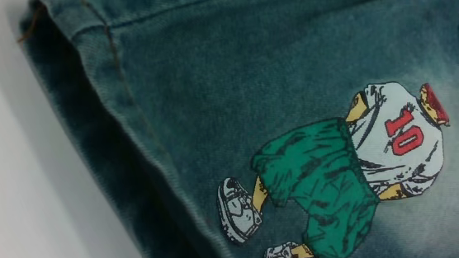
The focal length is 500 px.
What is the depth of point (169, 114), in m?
0.202
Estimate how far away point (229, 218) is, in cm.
20.2
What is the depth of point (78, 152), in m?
0.181
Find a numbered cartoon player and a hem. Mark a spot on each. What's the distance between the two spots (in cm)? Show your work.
Numbered cartoon player: at (343, 169), depth: about 24.1 cm
Hem: at (87, 71), depth: about 18.3 cm
Gap across the image: about 11.9 cm
Depth gap = 24.1 - 18.3 = 5.8 cm
Straight-line distance = sqrt(gap across the image^2 + depth gap^2) = sqrt(11.9^2 + 5.8^2) = 13.2 cm
